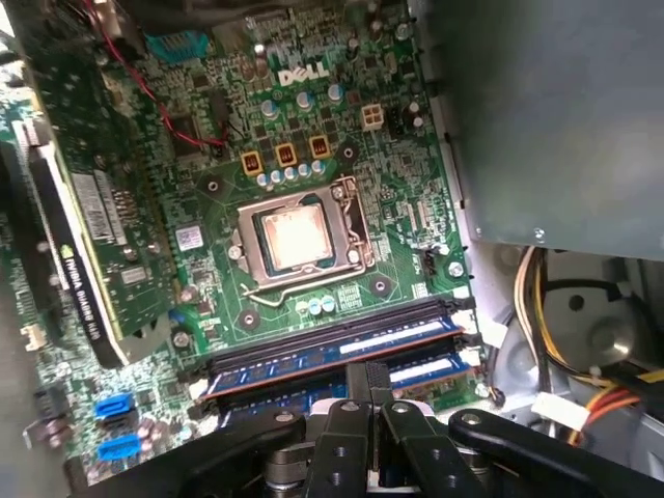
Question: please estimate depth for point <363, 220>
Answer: Maybe 8.8 inches.

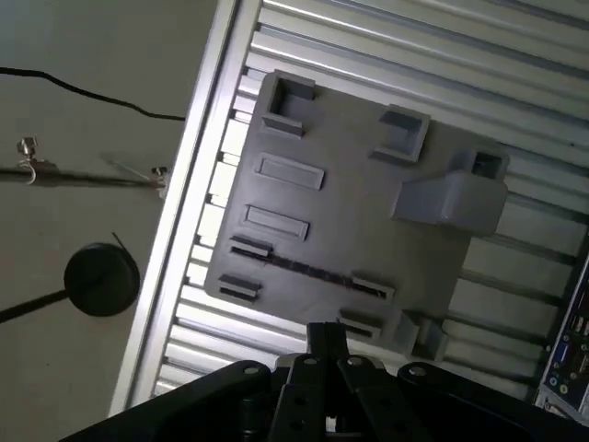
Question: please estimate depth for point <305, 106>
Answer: Maybe 12.5 inches.

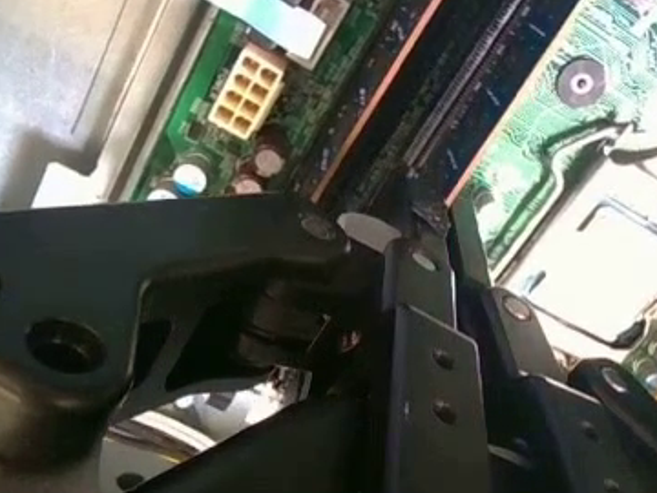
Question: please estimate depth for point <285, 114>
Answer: Maybe 6.6 inches.

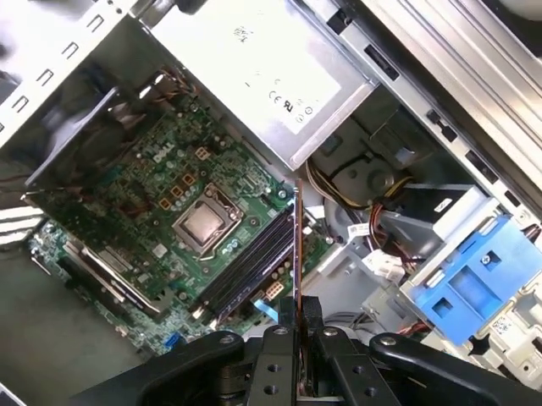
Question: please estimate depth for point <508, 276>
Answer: Maybe 8.4 inches.

